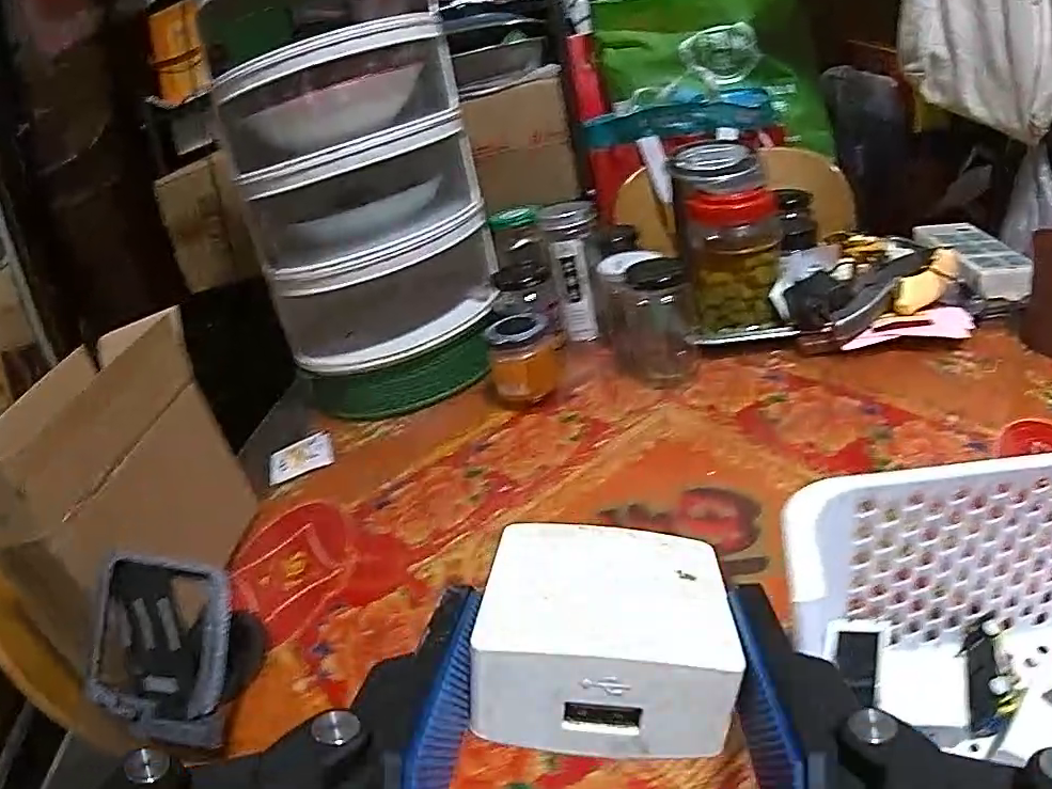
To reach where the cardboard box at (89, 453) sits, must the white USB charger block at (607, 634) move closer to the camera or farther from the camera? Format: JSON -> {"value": "farther"}
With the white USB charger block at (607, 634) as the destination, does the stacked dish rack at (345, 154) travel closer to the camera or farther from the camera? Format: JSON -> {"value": "closer"}
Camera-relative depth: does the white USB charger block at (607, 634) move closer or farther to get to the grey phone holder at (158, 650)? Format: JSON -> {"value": "farther"}
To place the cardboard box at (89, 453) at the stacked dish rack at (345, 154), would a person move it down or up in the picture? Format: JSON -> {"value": "up"}
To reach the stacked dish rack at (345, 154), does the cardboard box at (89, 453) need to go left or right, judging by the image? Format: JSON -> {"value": "right"}
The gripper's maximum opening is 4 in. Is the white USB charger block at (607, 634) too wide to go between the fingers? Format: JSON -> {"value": false}
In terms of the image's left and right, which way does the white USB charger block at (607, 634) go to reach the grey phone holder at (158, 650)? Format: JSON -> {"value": "left"}
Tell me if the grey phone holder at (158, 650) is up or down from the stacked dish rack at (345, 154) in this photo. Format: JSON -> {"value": "down"}
